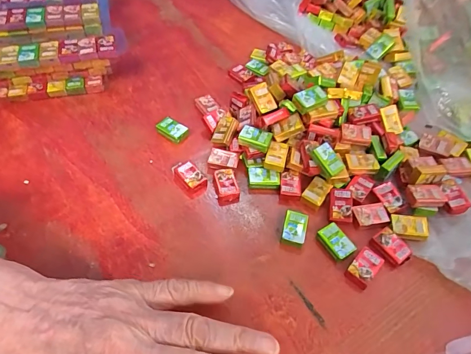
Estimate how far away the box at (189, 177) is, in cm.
28.1
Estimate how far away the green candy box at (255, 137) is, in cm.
28.7
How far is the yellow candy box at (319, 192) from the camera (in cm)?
27.6
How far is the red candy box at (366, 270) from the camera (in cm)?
24.1
